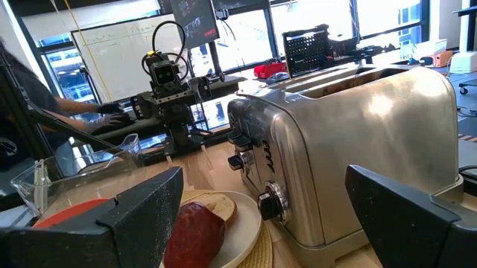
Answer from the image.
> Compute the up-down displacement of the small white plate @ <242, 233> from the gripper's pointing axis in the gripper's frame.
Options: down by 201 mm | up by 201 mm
down by 201 mm
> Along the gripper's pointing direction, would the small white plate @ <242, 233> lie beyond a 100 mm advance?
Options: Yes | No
Yes
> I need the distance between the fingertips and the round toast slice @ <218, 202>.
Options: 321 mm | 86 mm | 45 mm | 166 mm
321 mm
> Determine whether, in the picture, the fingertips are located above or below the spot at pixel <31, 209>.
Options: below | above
above
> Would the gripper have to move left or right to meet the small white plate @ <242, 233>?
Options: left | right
left
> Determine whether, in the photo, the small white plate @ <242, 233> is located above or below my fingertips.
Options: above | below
below
